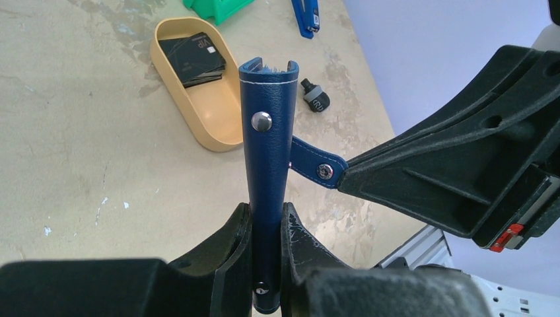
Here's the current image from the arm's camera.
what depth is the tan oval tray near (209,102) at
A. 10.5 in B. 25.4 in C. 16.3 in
C.
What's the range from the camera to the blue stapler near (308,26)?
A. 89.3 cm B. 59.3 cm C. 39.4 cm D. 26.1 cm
B.
